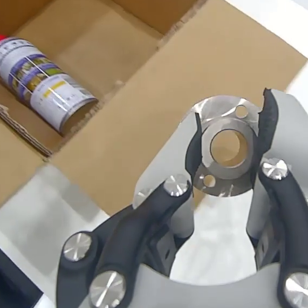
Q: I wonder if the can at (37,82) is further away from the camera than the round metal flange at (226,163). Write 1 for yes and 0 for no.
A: 1
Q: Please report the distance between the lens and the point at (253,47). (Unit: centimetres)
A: Looks like 22.6 centimetres.
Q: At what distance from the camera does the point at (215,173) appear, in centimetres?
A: About 12.8 centimetres.
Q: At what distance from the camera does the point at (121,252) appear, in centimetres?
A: Looks like 7.6 centimetres.
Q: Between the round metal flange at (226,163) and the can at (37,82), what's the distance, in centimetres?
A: ~31.2 centimetres
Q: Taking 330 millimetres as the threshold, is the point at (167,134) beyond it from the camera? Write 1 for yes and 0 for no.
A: 0
